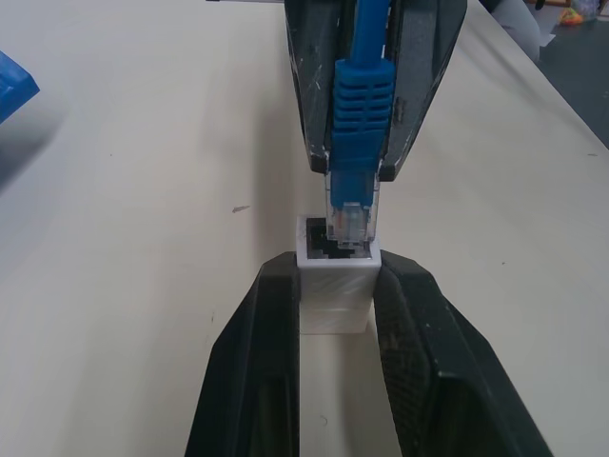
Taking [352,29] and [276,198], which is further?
[276,198]

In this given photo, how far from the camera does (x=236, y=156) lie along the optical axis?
0.164 meters

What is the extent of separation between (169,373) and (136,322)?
0.020 m

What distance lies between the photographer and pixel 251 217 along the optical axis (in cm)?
14.2

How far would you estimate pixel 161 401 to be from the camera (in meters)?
0.099

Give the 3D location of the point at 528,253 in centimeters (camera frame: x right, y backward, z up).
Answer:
(8.1, -13.4, -0.9)

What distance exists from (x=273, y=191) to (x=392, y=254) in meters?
0.070

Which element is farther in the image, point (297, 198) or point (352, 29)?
point (297, 198)

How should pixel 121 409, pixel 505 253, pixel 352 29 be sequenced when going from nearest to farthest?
pixel 352 29
pixel 121 409
pixel 505 253

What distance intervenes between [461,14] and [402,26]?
0.014 m

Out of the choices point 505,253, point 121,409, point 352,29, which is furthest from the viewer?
point 505,253

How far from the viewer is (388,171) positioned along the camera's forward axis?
0.074 meters

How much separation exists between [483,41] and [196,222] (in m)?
0.230

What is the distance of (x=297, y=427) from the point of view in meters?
0.064

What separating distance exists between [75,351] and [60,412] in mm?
16

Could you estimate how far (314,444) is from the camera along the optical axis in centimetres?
9.2

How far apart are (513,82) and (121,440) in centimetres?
25.1

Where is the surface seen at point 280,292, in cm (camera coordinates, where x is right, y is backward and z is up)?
(-0.5, -7.5, -1.2)

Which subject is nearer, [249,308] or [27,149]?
[249,308]

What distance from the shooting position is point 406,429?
0.069 metres

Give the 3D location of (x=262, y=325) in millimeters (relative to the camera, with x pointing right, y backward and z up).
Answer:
(-8, -68, -17)

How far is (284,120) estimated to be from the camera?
0.597 feet

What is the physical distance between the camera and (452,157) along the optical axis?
0.169m
